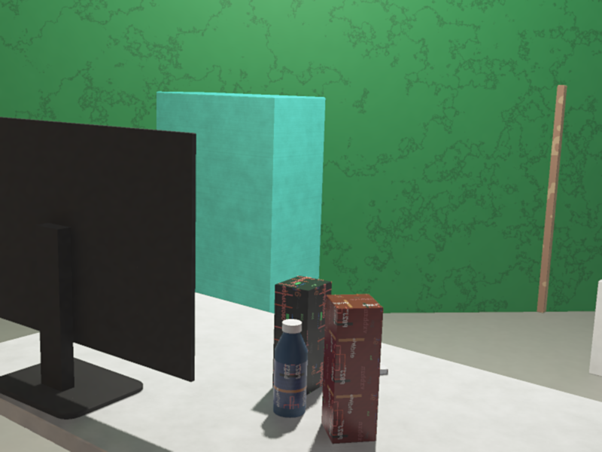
Say the depth of the box @ (351, 368). (in cm) Round it.
=> 109 centimetres.
What is the distance between the camera and point (298, 391) (cm)? Round it.
=> 118 centimetres.
Compute the depth of point (20, 378) in camera coordinates. (in cm) Round it.
=> 128 centimetres.
